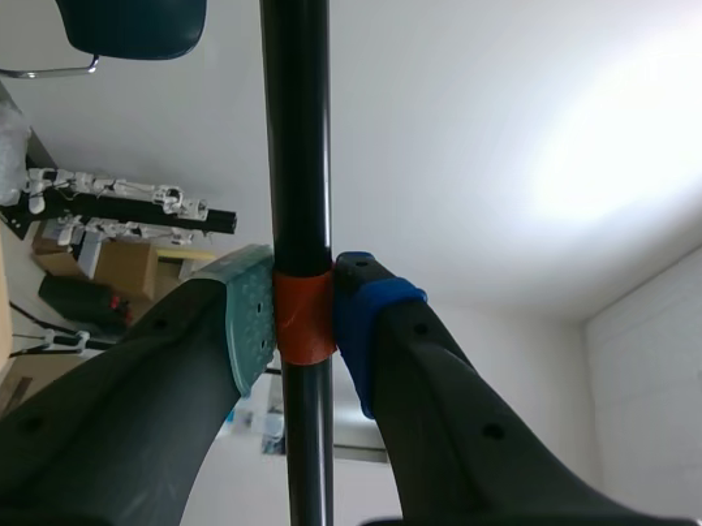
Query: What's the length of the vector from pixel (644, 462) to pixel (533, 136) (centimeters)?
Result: 148.7cm.
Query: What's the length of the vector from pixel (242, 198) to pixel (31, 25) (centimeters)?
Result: 89.4cm.
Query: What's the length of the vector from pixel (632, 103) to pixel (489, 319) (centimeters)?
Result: 155.0cm.
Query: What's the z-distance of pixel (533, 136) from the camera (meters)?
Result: 1.486m.
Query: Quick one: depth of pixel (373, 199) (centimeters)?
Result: 191.2cm.
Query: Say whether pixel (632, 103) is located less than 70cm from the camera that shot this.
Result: No.
